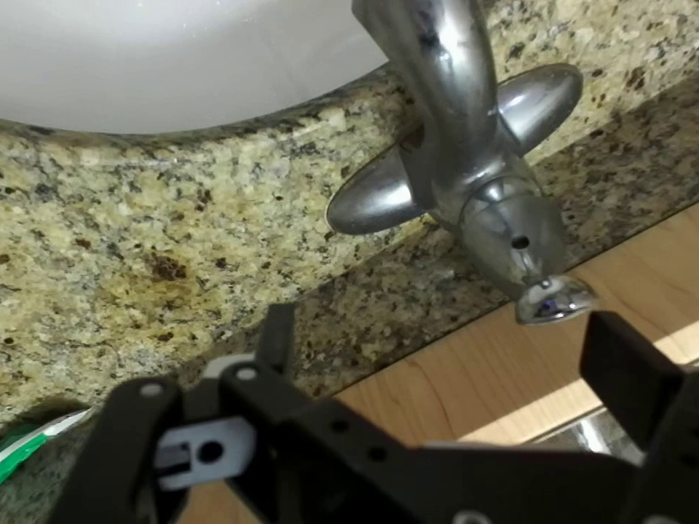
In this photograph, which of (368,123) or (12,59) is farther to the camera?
(368,123)

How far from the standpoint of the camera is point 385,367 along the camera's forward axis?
32.1cm

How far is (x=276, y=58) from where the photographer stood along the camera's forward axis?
27.5cm

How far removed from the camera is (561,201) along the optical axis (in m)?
0.329

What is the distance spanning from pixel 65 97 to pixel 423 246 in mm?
220

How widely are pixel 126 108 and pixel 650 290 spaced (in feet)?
0.921

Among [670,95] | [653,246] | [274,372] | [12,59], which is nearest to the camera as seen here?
[274,372]

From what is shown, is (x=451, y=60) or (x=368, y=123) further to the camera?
(x=368, y=123)

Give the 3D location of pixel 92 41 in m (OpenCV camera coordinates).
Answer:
(-0.115, -0.098, 0.238)

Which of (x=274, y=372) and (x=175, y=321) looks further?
(x=175, y=321)

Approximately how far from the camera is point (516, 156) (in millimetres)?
274

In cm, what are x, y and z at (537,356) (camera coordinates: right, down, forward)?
(9.9, 5.0, 28.2)

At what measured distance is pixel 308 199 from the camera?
315 mm

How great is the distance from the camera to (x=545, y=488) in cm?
8.6

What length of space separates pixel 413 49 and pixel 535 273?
10.8cm

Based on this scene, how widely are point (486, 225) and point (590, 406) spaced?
0.107 m

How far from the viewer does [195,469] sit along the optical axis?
0.112 meters

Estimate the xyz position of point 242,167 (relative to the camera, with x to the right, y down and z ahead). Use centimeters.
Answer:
(-5.8, -5.1, 28.7)

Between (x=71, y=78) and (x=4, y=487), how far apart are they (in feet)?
1.057

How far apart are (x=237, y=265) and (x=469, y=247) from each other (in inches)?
5.74

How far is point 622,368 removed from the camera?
5.51 inches

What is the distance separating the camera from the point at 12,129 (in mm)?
251

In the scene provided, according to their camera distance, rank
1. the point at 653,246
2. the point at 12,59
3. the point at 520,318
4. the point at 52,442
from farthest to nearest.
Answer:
the point at 52,442, the point at 653,246, the point at 12,59, the point at 520,318
